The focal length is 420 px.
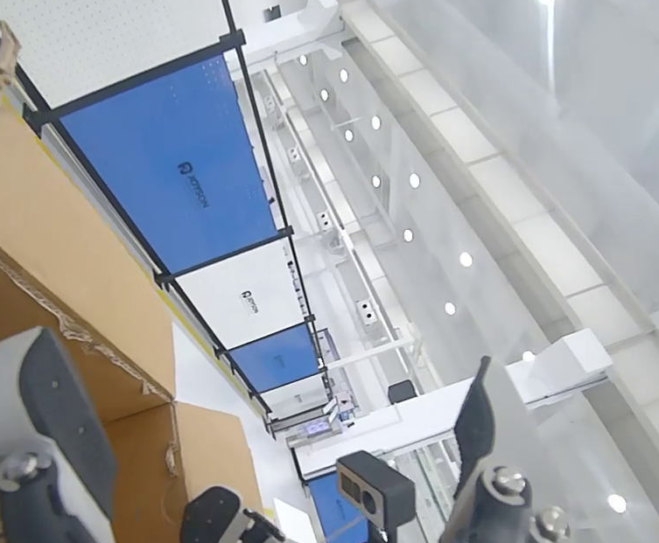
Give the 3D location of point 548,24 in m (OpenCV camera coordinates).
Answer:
(3.329, -3.774, 7.272)

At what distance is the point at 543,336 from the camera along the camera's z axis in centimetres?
819.3

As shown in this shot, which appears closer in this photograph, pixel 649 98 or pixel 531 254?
pixel 649 98

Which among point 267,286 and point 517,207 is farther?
point 517,207

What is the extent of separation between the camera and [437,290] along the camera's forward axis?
9983 mm

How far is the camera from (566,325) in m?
7.979

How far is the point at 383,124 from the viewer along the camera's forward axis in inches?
416.32

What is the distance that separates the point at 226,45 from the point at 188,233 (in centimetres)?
133.1

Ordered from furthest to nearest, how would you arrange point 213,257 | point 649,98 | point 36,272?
point 649,98, point 213,257, point 36,272

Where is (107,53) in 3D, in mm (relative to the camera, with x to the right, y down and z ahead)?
(-1112, -1099, 2110)

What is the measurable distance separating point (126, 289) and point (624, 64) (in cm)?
788.7

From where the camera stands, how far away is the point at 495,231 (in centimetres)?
899.3

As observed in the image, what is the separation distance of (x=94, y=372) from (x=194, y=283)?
3365mm

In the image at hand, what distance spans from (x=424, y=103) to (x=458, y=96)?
68.0 centimetres

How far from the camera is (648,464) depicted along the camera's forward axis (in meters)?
6.960

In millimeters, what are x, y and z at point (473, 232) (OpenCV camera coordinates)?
(2923, -765, 9238)

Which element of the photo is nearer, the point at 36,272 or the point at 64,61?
the point at 36,272

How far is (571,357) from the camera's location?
23.110ft

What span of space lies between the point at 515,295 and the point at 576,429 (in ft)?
8.885

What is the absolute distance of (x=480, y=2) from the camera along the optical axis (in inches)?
325.46

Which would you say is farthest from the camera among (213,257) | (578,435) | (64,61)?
(578,435)

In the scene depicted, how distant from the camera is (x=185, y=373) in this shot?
128.75 inches

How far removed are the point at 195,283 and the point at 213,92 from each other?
65.15 inches
